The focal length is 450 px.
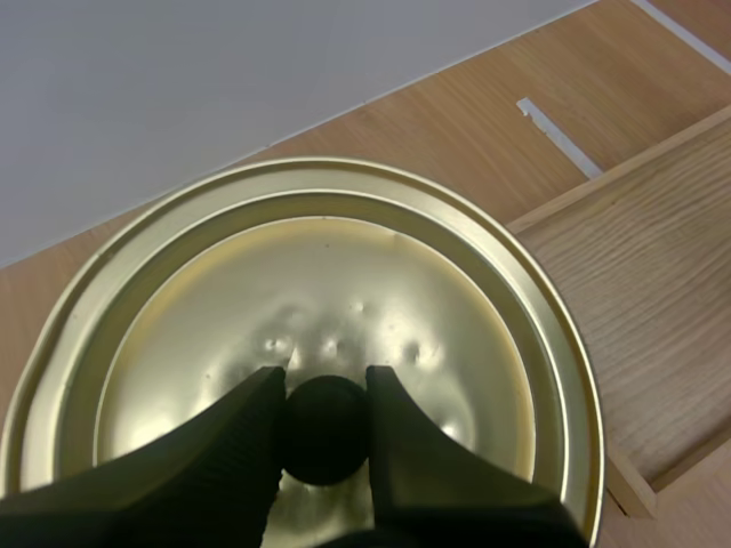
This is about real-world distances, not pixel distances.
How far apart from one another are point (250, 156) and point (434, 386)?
23.9 cm

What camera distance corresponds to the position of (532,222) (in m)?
0.268

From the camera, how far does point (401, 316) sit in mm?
149

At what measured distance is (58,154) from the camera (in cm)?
32.2

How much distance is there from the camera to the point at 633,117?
333 millimetres

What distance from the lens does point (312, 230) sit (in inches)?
6.11

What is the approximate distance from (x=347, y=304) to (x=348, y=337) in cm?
1.1

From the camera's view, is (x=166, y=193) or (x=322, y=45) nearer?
(x=166, y=193)

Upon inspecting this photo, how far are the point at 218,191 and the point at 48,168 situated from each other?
0.249 metres

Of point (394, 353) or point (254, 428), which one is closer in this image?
point (254, 428)

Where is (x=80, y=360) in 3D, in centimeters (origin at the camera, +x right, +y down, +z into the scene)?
(-9.0, 2.7, 13.5)

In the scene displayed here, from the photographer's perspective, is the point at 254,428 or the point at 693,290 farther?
the point at 693,290

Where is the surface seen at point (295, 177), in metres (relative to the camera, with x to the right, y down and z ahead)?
(-0.027, -0.033, 0.154)

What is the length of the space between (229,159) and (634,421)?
0.301 meters

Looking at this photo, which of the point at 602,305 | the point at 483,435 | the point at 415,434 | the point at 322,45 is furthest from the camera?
the point at 322,45

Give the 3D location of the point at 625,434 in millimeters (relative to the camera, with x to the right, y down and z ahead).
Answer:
(132, 85, 231)

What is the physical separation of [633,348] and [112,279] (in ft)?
0.850

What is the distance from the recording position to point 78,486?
6.3 centimetres

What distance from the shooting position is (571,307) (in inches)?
10.26

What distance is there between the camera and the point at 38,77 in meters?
0.356

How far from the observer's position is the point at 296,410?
0.116 metres

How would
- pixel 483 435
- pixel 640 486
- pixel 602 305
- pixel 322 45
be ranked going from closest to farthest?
pixel 483 435 < pixel 640 486 < pixel 602 305 < pixel 322 45

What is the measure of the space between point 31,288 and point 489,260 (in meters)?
0.287
